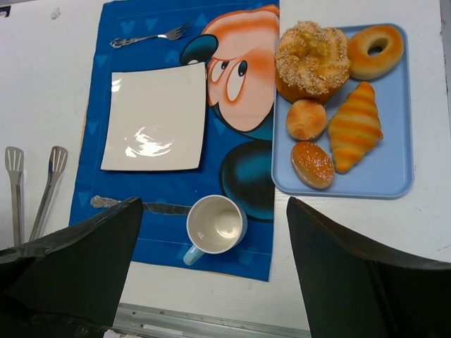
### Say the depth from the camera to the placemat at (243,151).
50.4 centimeters

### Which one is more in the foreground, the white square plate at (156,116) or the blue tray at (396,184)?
the blue tray

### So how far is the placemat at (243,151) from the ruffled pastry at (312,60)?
18.8 centimeters

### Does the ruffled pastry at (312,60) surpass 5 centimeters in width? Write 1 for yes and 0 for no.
1

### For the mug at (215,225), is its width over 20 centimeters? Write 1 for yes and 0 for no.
0

